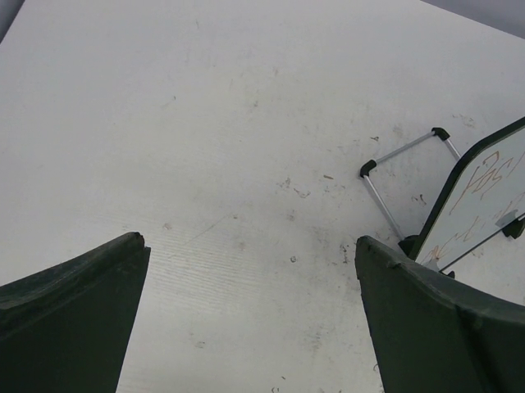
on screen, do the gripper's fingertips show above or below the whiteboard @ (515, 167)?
below
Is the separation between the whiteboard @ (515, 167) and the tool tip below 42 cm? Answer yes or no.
yes
